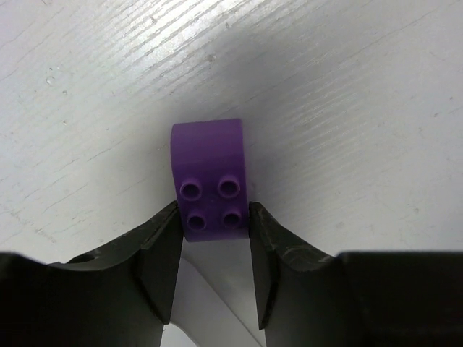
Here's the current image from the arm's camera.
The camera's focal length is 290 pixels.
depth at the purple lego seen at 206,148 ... 122 mm
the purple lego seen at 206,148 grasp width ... 31 mm
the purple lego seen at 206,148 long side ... 58 mm
